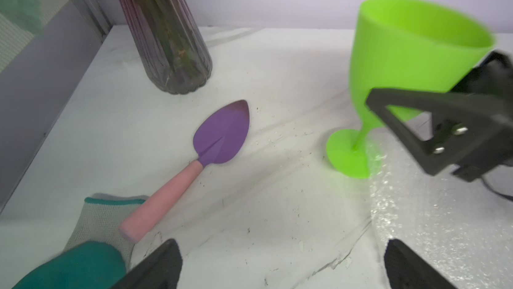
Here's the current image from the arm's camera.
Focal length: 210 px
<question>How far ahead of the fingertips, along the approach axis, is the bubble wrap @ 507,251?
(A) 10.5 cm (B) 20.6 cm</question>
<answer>(A) 10.5 cm</answer>
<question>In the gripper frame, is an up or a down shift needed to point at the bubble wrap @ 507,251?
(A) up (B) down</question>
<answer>(B) down</answer>
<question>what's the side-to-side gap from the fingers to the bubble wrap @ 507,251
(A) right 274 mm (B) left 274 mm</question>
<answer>(A) right 274 mm</answer>
